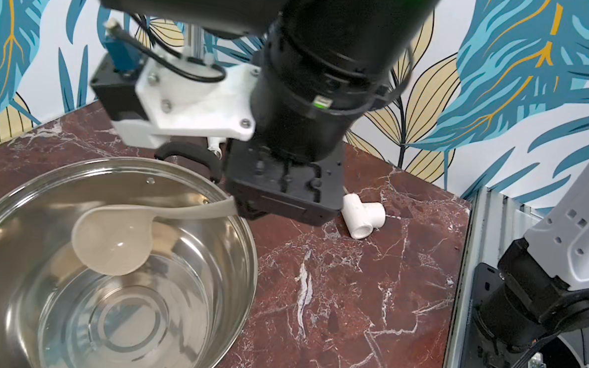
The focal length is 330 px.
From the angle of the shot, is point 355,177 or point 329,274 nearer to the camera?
point 329,274

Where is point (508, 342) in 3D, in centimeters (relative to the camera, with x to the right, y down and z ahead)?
(25.7, 18.4, 44.1)

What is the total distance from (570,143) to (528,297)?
0.37 metres

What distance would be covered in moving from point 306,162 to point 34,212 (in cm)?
29.2

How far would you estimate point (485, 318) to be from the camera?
459 mm

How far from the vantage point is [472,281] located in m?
0.53

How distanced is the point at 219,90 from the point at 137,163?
23.4cm

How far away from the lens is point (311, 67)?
0.15 meters

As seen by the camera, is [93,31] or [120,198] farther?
[93,31]

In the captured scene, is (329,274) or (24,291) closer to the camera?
(24,291)

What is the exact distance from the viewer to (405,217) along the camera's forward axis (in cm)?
60.6

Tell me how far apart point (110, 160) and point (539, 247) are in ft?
1.52

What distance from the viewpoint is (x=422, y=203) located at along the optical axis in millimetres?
645

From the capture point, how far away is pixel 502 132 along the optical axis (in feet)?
2.20

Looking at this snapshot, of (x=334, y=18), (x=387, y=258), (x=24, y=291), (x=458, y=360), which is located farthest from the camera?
(x=387, y=258)

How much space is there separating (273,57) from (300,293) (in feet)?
1.12

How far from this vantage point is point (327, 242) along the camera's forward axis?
51.6 cm

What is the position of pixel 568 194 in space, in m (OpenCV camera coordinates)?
(0.248, 0.010, 0.346)

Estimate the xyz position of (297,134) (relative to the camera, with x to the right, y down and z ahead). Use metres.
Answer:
(0.000, -0.023, 0.173)

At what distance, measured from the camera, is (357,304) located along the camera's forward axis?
0.45 metres

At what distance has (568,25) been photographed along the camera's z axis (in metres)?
0.56

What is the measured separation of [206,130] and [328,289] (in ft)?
1.10

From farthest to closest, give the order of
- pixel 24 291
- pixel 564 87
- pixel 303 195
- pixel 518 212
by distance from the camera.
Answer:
pixel 518 212 > pixel 564 87 > pixel 24 291 > pixel 303 195
